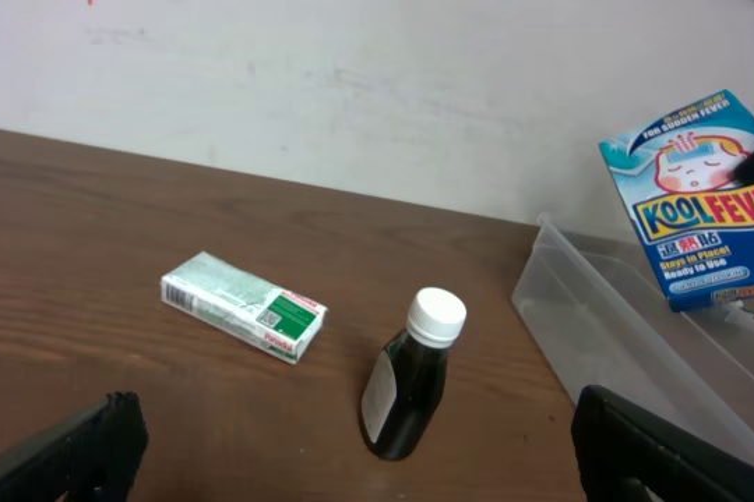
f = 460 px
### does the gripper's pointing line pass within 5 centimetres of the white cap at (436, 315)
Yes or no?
No.

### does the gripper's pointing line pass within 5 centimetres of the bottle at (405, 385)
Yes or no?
No.

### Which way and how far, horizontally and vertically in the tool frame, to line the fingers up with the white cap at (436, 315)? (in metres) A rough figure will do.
0.05 metres right, 0.07 metres down.

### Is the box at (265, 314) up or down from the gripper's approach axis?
Down.

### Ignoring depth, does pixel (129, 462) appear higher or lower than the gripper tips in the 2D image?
Lower.

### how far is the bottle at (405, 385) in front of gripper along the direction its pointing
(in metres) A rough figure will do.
About 0.13 metres.

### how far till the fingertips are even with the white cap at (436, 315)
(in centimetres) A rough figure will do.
About 13 centimetres.

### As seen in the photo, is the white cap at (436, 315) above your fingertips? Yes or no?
Yes.

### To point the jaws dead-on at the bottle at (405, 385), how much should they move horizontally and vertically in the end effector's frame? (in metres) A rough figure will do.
0.03 metres right, 0.11 metres down.

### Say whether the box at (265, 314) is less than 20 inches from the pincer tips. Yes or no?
Yes.

